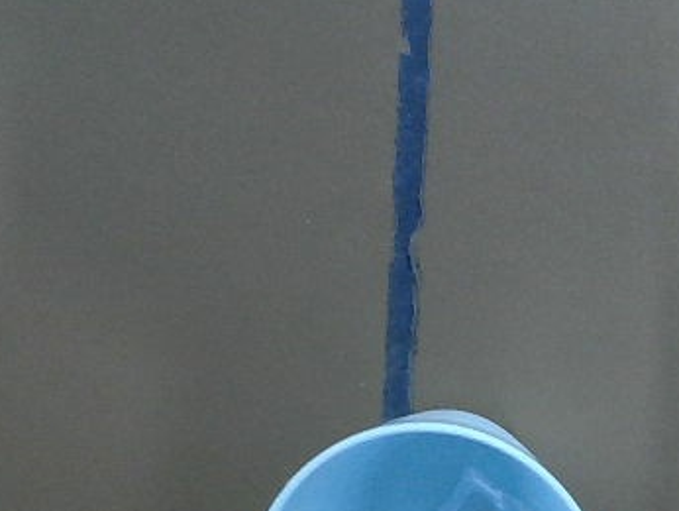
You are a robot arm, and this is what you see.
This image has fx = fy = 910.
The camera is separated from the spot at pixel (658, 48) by 26.1 centimeters.
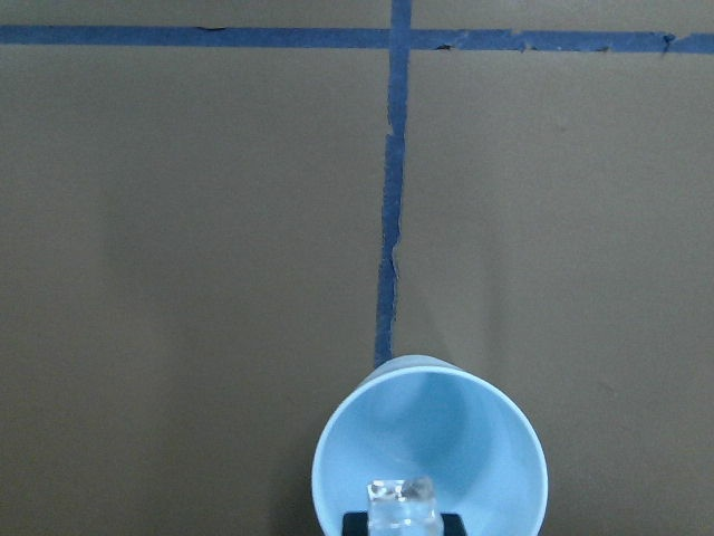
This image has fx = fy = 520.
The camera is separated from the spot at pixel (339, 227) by 25.5 centimeters.
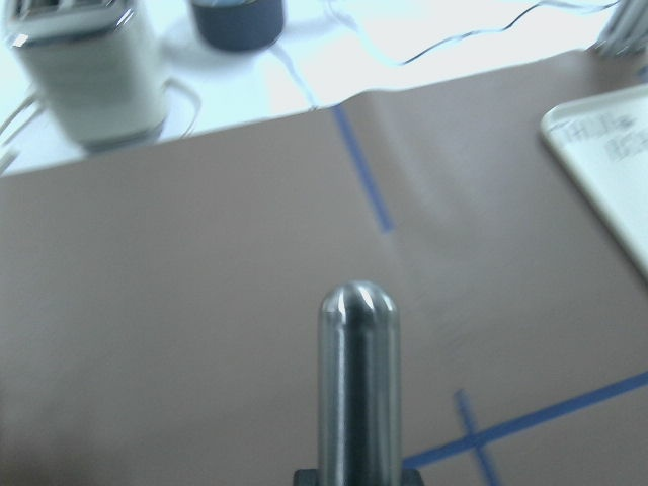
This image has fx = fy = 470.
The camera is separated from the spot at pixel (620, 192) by 45.9 centimeters.
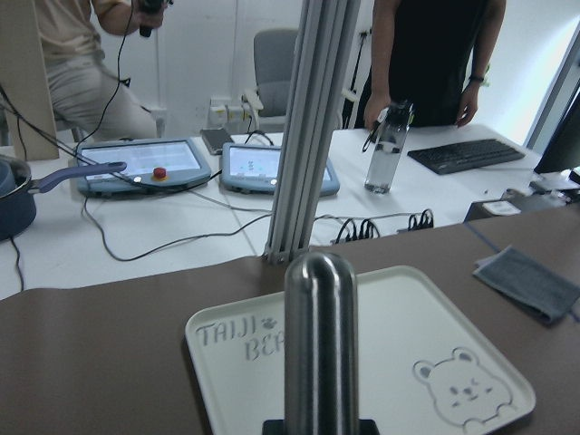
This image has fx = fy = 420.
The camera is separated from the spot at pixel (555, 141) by 98.2 centimeters.
